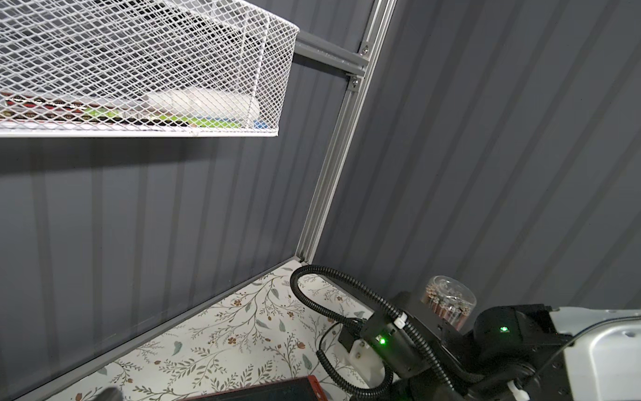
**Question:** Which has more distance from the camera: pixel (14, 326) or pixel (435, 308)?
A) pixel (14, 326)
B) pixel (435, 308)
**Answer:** B) pixel (435, 308)

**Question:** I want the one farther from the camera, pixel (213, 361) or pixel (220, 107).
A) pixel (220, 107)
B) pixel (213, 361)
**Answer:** B) pixel (213, 361)

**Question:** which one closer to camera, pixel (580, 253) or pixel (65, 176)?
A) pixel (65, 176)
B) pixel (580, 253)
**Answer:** A) pixel (65, 176)

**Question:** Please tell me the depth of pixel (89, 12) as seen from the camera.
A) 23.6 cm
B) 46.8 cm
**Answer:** A) 23.6 cm

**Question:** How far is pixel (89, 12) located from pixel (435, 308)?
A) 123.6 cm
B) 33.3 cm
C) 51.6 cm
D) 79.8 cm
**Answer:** C) 51.6 cm

